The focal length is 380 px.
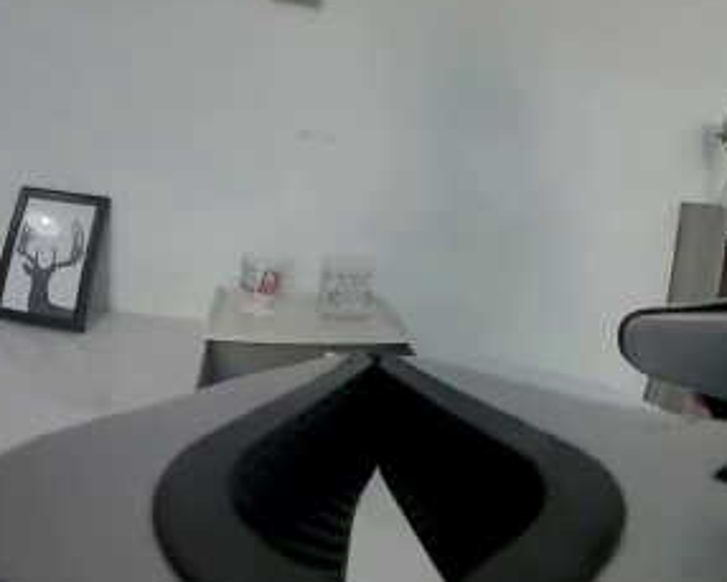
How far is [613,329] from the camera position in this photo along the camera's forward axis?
839mm

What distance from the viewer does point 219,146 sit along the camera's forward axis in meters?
0.532

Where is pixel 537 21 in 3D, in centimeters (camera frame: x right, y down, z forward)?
(34.9, -50.7, 58.0)

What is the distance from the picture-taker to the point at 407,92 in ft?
1.867

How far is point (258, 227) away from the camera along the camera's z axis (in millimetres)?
583

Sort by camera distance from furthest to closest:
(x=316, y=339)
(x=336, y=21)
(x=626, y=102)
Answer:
(x=626, y=102) → (x=336, y=21) → (x=316, y=339)

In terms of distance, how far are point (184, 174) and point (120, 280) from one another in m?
0.198

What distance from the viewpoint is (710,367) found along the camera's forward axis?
12.2 centimetres

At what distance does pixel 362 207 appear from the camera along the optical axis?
0.611 m

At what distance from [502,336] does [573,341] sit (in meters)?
0.199

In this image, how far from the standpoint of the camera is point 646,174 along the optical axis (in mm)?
747

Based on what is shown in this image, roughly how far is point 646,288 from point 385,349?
0.762 metres

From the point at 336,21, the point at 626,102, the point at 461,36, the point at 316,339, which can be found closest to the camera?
the point at 316,339

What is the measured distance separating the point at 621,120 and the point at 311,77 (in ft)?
2.244

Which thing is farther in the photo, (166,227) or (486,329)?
(486,329)

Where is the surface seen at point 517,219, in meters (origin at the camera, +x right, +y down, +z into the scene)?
(0.291, -0.124, 0.687)

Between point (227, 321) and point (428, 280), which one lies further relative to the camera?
point (428, 280)

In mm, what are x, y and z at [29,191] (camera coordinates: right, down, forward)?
(-520, -117, 480)

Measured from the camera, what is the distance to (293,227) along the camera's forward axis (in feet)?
1.954

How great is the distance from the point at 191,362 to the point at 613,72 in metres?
0.964

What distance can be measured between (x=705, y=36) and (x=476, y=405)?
1331mm

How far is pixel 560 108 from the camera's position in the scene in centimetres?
64.4

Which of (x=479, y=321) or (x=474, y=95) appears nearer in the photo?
(x=474, y=95)
